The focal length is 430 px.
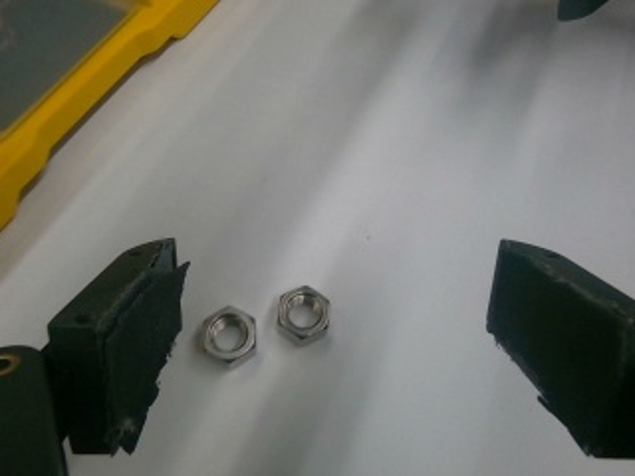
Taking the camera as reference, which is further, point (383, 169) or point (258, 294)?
point (383, 169)

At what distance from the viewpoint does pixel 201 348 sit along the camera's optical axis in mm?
171

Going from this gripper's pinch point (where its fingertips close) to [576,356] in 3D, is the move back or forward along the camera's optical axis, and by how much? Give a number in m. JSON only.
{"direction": "back", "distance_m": 0.037}

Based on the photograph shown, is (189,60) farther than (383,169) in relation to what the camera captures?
Yes

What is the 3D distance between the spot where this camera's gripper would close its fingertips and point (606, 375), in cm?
6.1

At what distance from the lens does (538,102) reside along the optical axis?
0.852 feet

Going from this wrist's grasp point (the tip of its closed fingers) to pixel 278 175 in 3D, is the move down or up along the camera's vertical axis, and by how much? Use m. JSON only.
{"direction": "up", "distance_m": 0.038}

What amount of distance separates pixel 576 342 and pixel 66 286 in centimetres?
18.4

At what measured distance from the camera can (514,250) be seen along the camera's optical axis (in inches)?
3.59

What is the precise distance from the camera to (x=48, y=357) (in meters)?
0.07

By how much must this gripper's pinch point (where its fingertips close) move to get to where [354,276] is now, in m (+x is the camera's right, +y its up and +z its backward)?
(0.011, -0.011, -0.080)

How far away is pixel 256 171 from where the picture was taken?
217 mm

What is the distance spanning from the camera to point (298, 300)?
179 mm

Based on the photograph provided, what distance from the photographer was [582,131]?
9.87 inches

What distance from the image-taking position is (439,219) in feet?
0.70

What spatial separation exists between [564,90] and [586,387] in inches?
9.78

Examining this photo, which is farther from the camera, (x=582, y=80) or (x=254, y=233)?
(x=582, y=80)

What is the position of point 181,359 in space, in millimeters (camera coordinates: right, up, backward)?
(-54, -49, -168)

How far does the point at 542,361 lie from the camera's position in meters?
0.08

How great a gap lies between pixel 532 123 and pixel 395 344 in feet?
0.52

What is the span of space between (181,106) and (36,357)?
0.20 meters

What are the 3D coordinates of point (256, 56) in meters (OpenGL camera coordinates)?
(-0.037, 0.110, -0.258)

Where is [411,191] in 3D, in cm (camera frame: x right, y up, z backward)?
(4.7, 2.4, -21.9)

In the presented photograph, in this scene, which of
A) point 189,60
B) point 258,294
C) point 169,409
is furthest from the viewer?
point 189,60

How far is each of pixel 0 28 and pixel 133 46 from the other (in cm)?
7.0

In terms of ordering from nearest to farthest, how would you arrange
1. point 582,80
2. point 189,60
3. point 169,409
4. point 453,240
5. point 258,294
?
1. point 169,409
2. point 258,294
3. point 453,240
4. point 189,60
5. point 582,80
